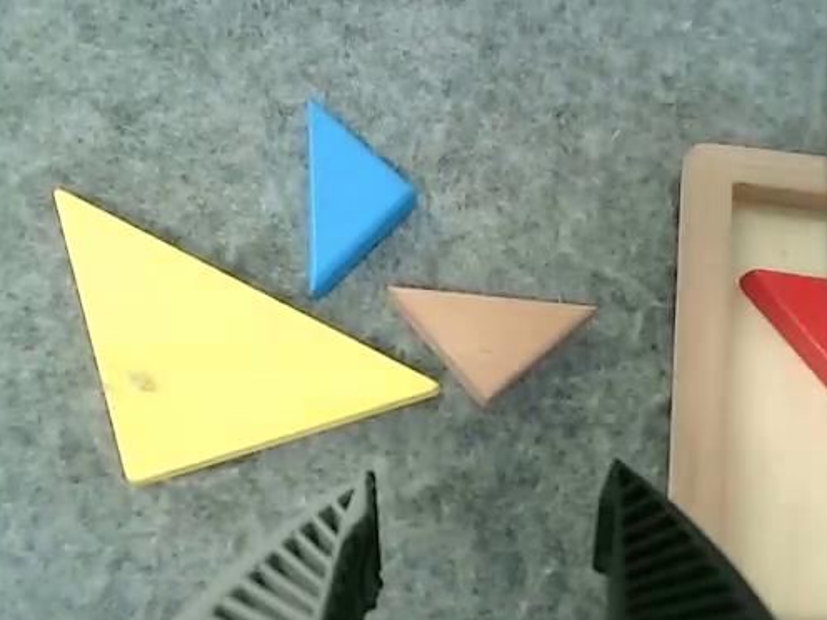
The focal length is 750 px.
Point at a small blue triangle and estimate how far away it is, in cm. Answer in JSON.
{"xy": [350, 197], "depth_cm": 16.4}
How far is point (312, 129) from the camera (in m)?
0.167
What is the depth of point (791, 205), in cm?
17.0
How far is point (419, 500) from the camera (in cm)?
15.8
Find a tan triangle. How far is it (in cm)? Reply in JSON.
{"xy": [491, 335], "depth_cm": 16.1}
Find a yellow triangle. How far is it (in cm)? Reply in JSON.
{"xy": [217, 354], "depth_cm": 15.7}
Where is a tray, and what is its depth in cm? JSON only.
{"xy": [707, 415], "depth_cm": 16.1}
